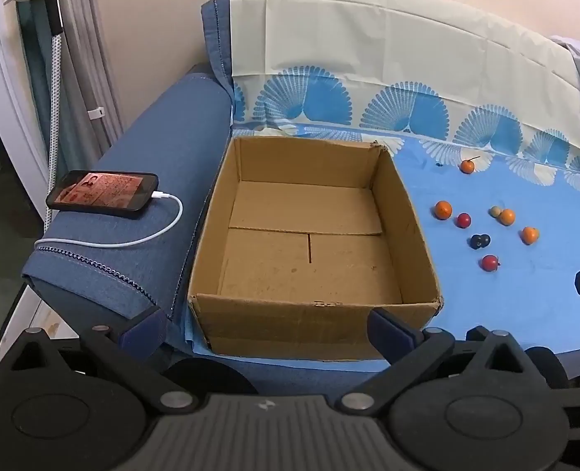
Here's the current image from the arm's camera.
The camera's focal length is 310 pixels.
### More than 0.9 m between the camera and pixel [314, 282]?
no

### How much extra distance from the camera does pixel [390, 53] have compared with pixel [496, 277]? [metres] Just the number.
0.190

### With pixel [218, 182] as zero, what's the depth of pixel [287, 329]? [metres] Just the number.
-0.100

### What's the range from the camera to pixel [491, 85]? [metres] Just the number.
0.690

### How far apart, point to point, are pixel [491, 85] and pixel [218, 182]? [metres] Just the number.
0.836

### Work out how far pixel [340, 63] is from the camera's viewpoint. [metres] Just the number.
0.698

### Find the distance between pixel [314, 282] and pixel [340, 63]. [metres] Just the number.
0.576

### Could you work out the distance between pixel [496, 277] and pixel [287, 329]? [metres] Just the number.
0.423

